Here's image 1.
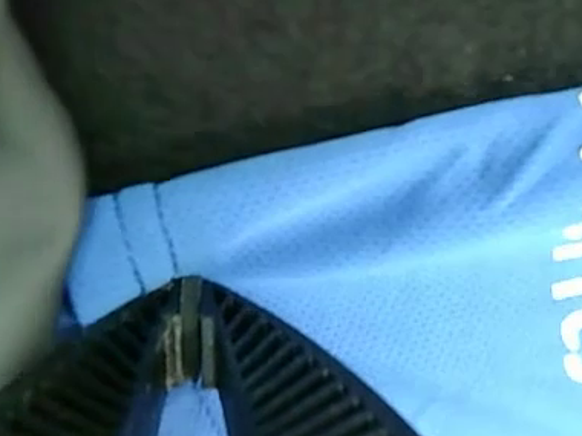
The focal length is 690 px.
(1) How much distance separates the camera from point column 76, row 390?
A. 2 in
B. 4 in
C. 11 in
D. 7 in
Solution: B. 4 in
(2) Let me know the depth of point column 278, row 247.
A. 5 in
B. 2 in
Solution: A. 5 in
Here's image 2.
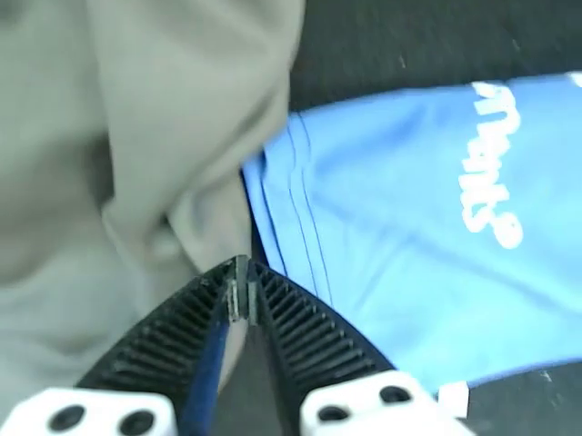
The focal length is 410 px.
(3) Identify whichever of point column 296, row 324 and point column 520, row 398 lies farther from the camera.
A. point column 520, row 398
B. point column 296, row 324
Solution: A. point column 520, row 398
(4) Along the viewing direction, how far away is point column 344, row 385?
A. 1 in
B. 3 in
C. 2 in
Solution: B. 3 in
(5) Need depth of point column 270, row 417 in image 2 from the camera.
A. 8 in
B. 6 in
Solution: A. 8 in
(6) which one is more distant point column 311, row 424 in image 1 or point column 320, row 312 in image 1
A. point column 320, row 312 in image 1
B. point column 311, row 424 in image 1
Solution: A. point column 320, row 312 in image 1
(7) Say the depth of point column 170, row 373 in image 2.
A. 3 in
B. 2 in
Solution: A. 3 in
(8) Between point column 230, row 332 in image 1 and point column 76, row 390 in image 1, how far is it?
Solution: 1 in
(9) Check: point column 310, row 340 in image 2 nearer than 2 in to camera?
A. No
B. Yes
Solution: A. No
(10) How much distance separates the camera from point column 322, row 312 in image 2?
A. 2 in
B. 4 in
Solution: B. 4 in
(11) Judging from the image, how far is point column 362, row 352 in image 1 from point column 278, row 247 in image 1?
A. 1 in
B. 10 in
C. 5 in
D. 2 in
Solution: A. 1 in
